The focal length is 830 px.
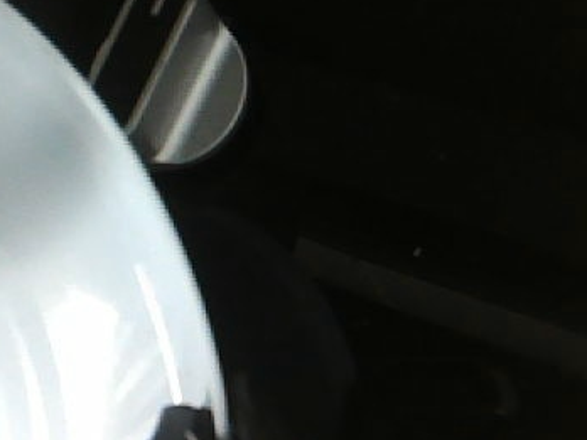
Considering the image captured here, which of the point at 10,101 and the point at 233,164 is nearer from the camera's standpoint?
the point at 10,101

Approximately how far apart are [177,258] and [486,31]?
0.120m

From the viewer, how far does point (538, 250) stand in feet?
0.663

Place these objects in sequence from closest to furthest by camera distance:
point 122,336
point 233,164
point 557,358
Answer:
point 122,336 < point 557,358 < point 233,164

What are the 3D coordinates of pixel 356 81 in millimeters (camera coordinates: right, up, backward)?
(16, 36, -219)

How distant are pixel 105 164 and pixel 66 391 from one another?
0.040 metres

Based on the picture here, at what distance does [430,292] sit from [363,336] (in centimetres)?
1.9

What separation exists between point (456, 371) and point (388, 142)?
0.192 feet

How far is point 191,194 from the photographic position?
22.1cm

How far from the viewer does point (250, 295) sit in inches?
8.37

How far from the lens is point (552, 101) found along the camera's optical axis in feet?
0.685

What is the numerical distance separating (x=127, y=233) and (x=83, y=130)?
19mm

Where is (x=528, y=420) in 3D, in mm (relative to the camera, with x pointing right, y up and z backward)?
(53, -46, -195)

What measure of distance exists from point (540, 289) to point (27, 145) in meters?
0.122

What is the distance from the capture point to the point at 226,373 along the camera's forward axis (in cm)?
20.9

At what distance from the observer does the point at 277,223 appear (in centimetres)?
21.5

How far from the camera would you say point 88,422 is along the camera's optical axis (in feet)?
0.452

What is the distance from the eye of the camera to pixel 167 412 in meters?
0.108

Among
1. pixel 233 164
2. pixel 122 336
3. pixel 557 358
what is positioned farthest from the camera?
pixel 233 164

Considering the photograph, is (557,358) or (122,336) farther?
(557,358)

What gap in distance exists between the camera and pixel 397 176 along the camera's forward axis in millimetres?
212

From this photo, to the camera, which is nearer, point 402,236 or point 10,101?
point 10,101

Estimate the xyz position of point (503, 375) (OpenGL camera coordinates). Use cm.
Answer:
(4.8, -3.6, -19.8)
